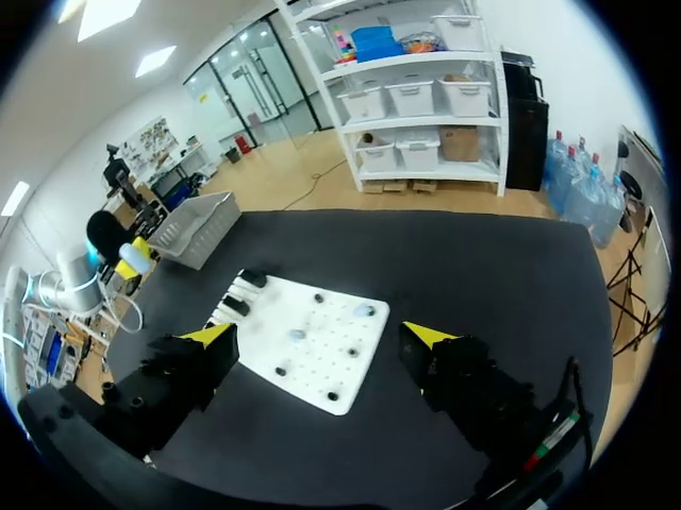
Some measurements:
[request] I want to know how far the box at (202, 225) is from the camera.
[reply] 50 cm.
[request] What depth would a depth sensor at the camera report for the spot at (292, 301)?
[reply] 34 cm.
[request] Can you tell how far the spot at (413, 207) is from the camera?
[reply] 147 cm.
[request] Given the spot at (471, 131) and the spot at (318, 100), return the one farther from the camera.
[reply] The spot at (318, 100).
